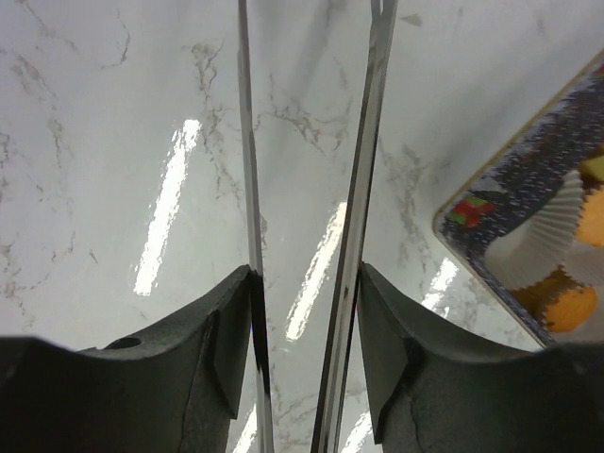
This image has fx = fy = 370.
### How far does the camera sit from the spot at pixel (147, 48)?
Approximately 185 mm.

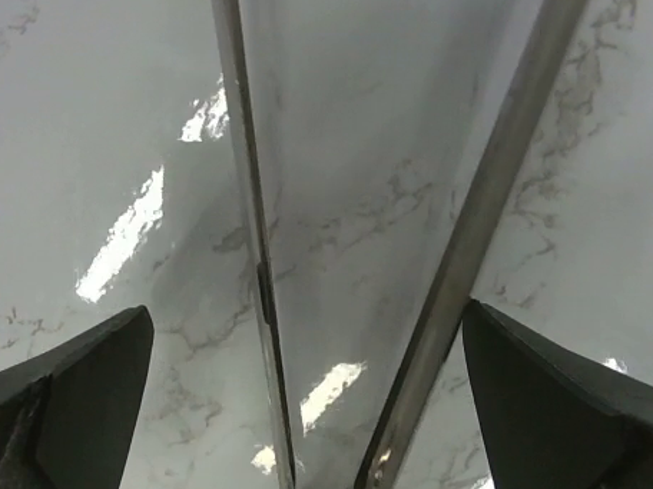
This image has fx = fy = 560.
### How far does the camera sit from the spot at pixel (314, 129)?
Approximately 146 mm.

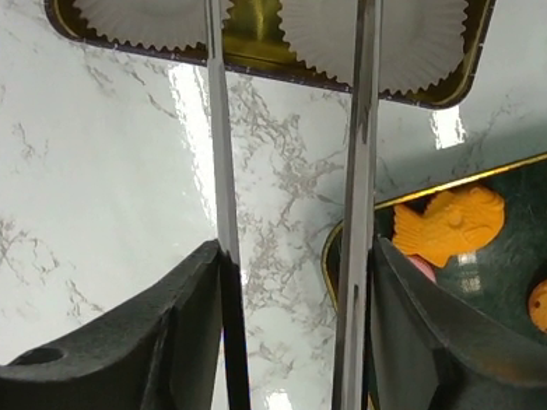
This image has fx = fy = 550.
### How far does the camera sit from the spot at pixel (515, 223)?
Approximately 290 mm.

